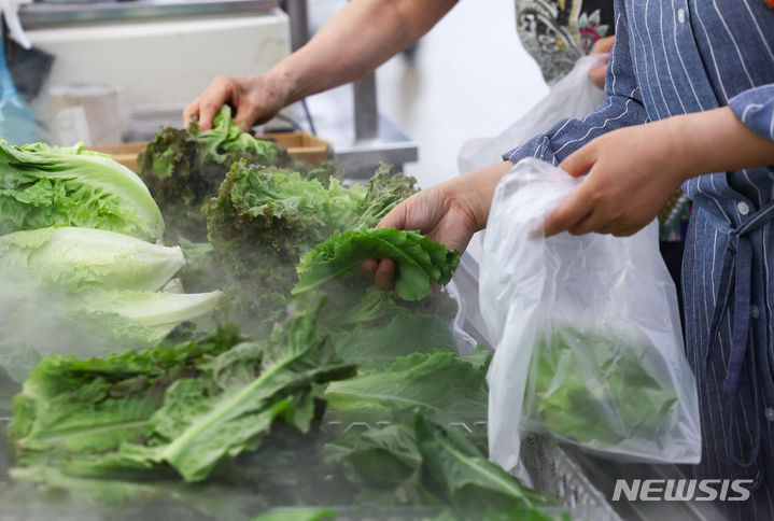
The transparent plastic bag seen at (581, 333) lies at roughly 1.062 m from the camera.
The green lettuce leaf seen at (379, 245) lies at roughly 1.159 m from the camera.
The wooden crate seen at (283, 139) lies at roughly 1.820 m from the camera.
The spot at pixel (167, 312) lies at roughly 1.192 m from the camera.
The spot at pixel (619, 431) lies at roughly 1.033 m from the camera.
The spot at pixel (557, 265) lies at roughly 1.061 m from the camera.
